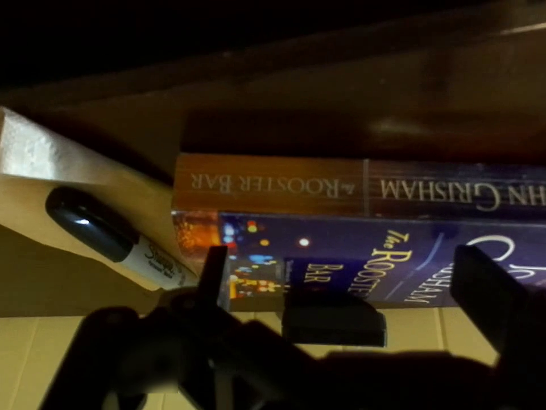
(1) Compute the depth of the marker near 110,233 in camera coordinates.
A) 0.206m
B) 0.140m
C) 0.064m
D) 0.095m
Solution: A
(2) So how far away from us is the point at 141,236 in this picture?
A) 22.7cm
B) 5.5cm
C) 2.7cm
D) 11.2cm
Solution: A
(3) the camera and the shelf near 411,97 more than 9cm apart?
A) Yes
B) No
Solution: A
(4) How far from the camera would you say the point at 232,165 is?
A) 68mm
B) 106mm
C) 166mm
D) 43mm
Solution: C
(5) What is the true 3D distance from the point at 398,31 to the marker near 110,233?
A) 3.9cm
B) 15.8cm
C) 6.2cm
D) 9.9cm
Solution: B
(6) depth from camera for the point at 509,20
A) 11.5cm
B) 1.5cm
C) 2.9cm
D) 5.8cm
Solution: A
